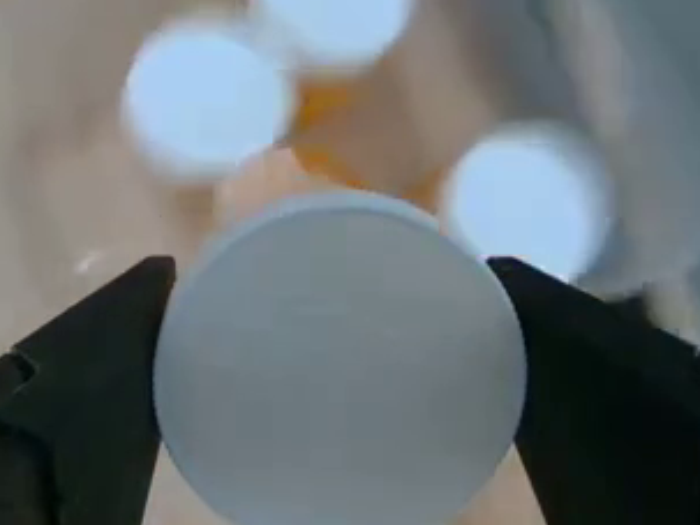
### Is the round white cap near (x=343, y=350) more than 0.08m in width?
No

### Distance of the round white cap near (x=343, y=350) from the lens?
0.08m

